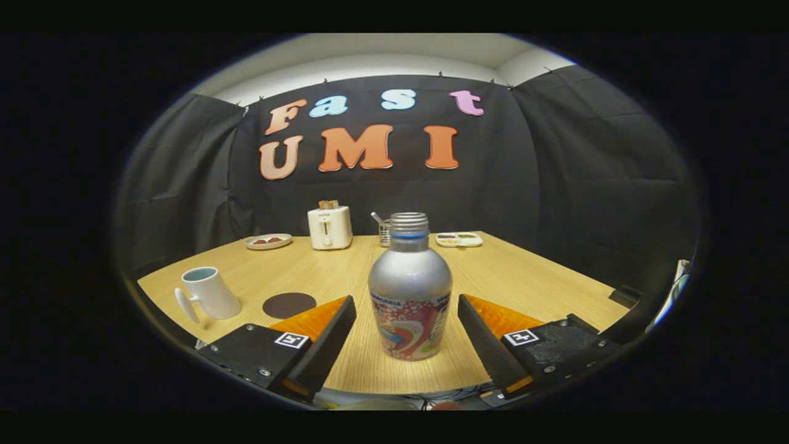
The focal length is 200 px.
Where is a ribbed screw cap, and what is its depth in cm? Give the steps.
Location: (409, 223)
Opposite edges: (391, 224), (428, 224)
Span in the image = 428 - 391 = 37 px
Actual span ~ 2.8 cm
Distance from the camera = focal length * actual span / span in the image = 200 * 2.8 / 37 = 15.1 cm
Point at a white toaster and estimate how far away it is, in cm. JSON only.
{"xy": [330, 227], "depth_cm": 68.0}
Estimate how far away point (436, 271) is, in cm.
14.8
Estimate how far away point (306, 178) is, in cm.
97.4
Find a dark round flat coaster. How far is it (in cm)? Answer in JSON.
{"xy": [289, 304], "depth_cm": 28.7}
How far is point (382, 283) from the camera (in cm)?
14.8
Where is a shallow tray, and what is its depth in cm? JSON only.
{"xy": [458, 239], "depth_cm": 71.4}
